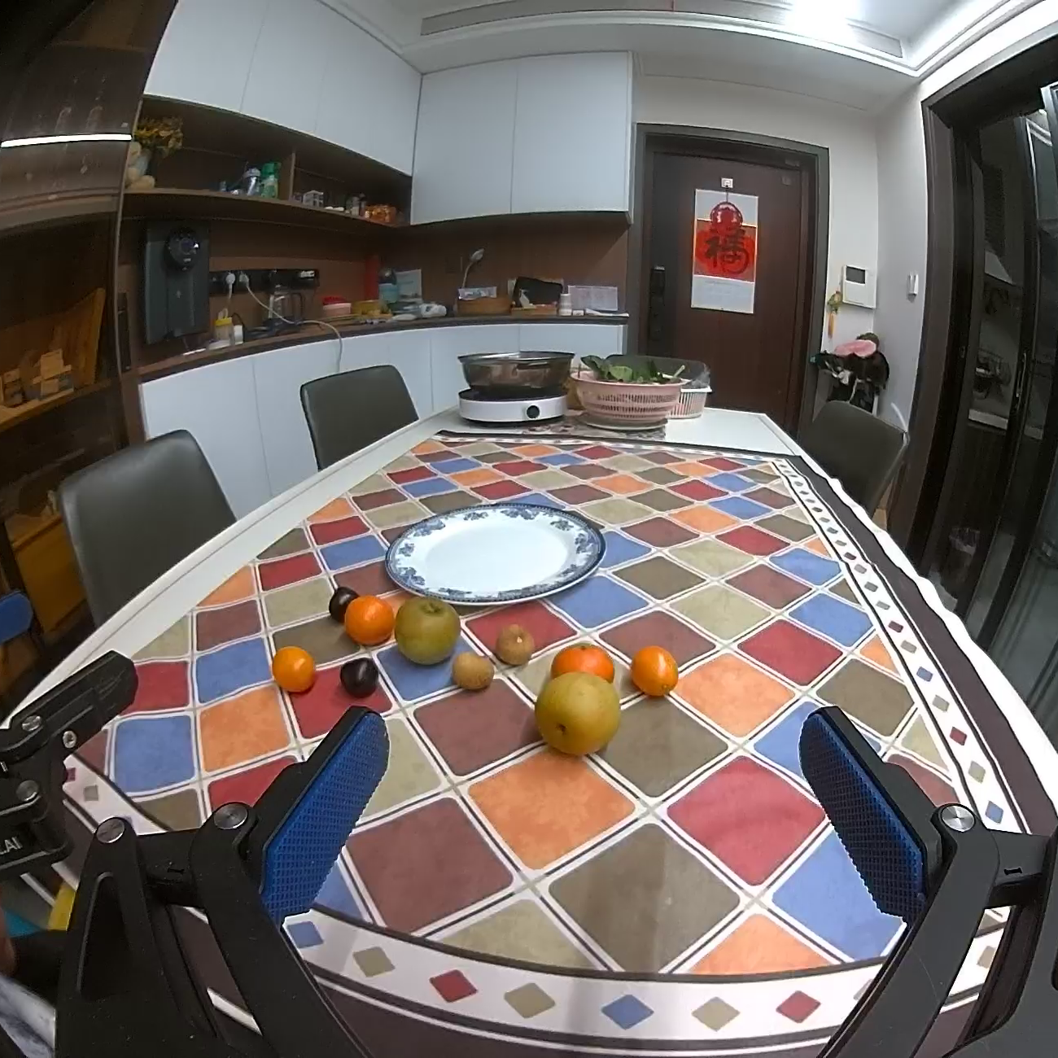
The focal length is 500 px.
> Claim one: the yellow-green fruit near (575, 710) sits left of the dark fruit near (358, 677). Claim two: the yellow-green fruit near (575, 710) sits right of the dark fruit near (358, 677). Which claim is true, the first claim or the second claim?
the second claim
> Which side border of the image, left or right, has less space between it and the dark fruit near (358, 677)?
left
